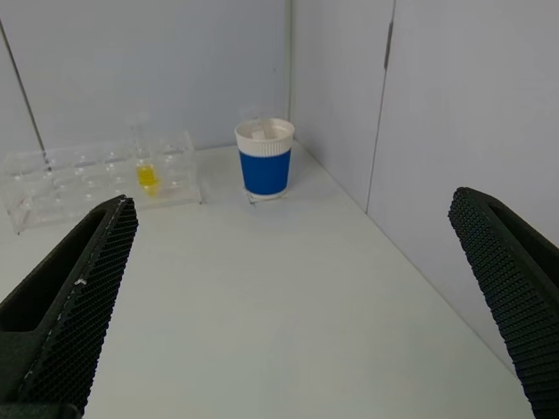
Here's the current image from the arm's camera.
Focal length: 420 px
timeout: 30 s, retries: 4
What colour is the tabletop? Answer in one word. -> White
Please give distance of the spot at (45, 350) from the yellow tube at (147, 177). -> 47.7 centimetres
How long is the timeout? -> The timeout is 30 seconds.
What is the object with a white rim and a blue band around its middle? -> It is a cup.
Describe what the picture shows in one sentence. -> Between two black ridged gripper fingers, a white surface holds a white cup with a blue band and a clear rack with a small tube containing something yellow, with pale panels behind.
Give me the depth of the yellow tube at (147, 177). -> 52.6 centimetres
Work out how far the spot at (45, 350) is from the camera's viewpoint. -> 7.1 centimetres
